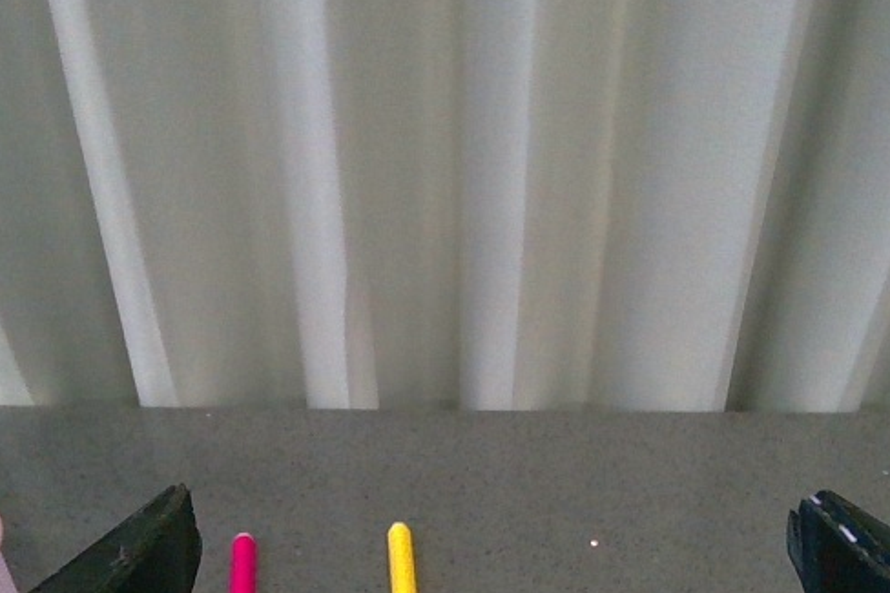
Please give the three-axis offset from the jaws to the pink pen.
12.2 centimeters to the left, 28.7 centimeters down and 24.4 centimeters forward

